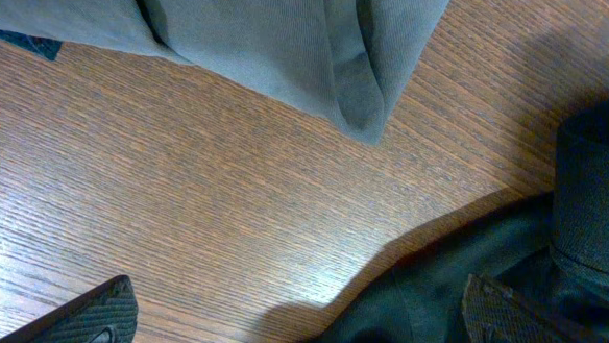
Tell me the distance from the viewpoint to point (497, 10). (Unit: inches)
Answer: Around 6.8 inches
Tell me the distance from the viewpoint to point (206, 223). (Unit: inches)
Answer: Around 7.0 inches
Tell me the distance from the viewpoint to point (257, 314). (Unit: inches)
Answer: Around 7.7 inches
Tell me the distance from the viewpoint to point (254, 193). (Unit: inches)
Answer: Around 7.0 inches
